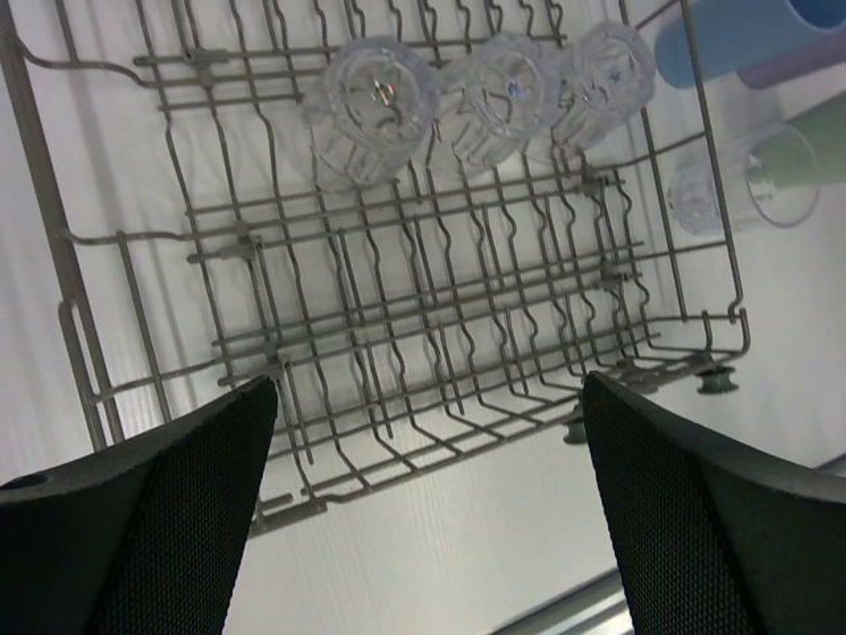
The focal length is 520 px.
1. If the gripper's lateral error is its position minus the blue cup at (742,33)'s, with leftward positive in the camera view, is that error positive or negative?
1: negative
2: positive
2
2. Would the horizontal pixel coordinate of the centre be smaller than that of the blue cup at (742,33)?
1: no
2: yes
2
